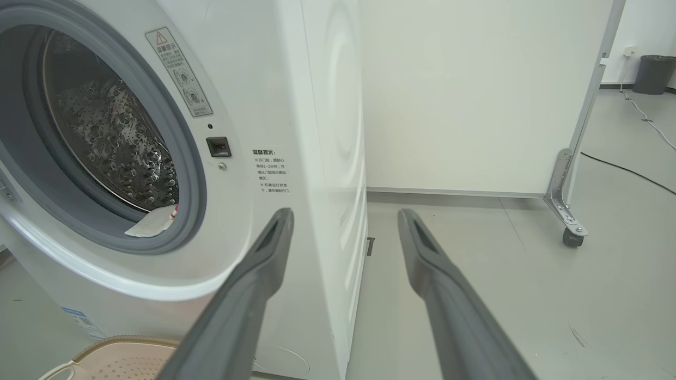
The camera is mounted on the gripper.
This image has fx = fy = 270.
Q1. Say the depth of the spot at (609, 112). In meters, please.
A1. Roughly 1.871 meters.

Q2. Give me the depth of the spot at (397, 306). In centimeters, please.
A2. Roughly 62.4 centimeters.

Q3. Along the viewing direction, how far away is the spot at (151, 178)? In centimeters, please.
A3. Roughly 47.8 centimeters.

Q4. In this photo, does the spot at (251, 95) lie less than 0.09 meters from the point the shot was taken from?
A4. No.

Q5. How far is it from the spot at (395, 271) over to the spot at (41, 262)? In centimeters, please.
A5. Roughly 74.6 centimeters.

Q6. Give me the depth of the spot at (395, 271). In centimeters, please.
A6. Roughly 72.5 centimeters.

